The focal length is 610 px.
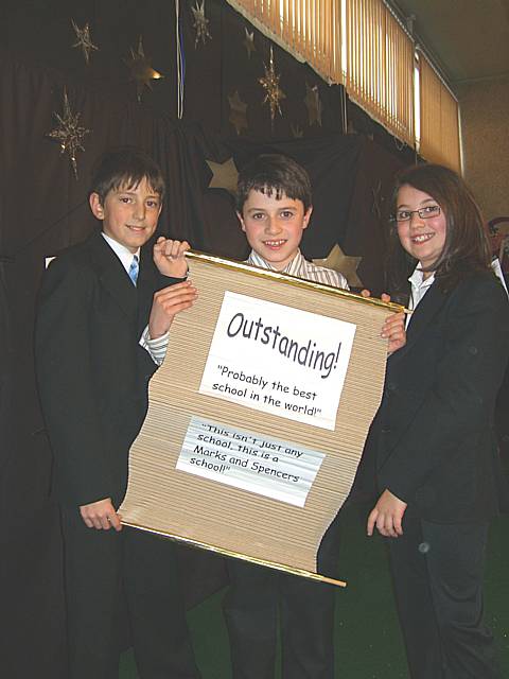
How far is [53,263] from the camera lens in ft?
5.62

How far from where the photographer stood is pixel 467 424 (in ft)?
4.86

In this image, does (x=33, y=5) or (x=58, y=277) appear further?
(x=33, y=5)

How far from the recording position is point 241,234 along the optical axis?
307 cm

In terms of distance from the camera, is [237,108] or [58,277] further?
[237,108]

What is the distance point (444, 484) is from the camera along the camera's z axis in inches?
60.4

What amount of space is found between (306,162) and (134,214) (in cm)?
170

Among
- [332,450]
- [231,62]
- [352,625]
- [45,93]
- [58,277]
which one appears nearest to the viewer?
[332,450]

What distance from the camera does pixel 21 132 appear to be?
6.34 feet

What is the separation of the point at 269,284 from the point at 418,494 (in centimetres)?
67

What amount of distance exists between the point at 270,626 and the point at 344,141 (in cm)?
258

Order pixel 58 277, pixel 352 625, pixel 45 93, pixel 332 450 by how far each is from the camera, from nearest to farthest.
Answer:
pixel 332 450, pixel 58 277, pixel 45 93, pixel 352 625

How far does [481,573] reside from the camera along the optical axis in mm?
1580

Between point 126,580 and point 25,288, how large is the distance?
3.24 feet

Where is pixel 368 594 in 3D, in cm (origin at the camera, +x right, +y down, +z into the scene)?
(55, 123, 294)

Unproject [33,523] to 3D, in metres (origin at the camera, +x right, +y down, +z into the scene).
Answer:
(-0.74, 0.62, 2.03)

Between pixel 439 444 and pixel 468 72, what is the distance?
6.83m

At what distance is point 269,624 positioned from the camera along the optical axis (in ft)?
5.62

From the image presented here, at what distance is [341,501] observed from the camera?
1397mm

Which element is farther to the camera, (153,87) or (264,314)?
(153,87)

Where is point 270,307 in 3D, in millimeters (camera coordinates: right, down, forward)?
(38, -75, 1397)

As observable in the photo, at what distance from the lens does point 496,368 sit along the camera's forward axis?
1.50 m

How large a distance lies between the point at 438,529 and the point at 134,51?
217 centimetres
